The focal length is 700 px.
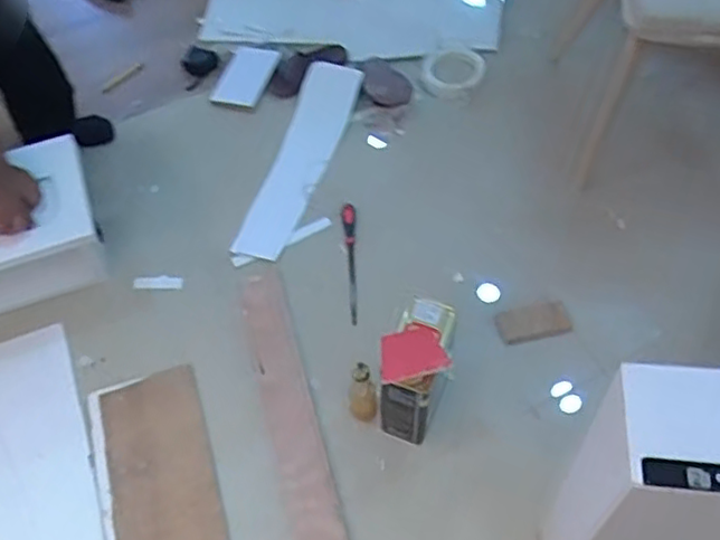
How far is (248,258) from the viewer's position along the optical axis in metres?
1.559

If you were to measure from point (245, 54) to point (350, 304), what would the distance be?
86.7 cm

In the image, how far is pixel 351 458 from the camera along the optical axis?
1.272 meters

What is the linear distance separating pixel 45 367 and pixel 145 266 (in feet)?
0.955

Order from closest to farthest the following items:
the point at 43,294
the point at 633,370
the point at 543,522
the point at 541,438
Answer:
1. the point at 633,370
2. the point at 543,522
3. the point at 541,438
4. the point at 43,294

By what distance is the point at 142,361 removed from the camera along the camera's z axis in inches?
57.25

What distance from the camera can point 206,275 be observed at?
60.56 inches

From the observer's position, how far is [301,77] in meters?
1.884

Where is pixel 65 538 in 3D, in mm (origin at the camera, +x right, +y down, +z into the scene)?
(-522, 475, 1244)

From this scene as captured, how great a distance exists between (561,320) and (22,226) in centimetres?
105.0

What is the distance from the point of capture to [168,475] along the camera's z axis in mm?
1294

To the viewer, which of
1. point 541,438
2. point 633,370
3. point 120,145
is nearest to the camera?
point 633,370

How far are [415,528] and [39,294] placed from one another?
93.6 cm

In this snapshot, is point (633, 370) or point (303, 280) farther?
point (303, 280)

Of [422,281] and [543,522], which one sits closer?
[543,522]

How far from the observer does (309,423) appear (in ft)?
4.268

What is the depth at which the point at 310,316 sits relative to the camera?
4.959 ft

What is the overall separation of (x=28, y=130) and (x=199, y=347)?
0.767 meters

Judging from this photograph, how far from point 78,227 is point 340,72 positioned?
82.9cm

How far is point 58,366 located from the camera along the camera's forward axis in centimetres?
140.9

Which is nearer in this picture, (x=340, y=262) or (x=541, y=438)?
(x=541, y=438)

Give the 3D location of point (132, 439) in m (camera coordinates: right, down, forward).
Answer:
(-0.432, 0.323, 1.334)

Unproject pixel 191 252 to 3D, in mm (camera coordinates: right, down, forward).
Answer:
(-373, -40, 1552)
